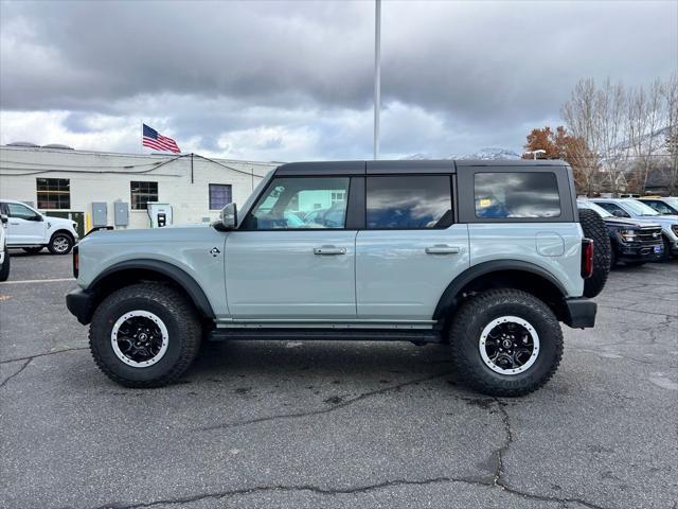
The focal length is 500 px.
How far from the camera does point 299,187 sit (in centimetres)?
428

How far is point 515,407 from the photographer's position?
3.87m

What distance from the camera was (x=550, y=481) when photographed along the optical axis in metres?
2.82

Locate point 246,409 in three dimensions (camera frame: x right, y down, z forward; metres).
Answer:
(-0.70, 1.18, 3.82)

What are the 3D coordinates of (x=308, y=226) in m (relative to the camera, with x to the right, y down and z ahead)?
(-0.25, -0.24, 4.23)

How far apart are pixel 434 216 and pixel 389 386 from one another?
4.93 ft

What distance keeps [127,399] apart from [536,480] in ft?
10.00

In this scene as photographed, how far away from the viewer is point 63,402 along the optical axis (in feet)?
12.9

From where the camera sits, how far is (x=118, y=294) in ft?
13.9

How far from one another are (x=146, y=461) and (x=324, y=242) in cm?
202

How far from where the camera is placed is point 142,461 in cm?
304

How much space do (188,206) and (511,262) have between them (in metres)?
23.6

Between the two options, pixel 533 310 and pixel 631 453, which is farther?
pixel 533 310

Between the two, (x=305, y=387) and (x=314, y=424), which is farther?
(x=305, y=387)

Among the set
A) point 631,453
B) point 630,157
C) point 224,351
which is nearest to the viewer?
point 631,453

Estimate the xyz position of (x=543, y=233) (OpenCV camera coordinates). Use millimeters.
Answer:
(1638, -165, 4016)

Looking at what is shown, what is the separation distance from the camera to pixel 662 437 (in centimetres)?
336

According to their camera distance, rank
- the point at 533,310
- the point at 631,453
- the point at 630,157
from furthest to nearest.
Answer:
1. the point at 630,157
2. the point at 533,310
3. the point at 631,453

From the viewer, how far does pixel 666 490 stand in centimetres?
273

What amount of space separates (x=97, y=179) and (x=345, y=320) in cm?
2265

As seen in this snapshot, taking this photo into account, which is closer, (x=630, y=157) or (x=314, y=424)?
(x=314, y=424)

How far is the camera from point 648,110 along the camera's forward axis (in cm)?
3244

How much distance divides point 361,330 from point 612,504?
2.14m
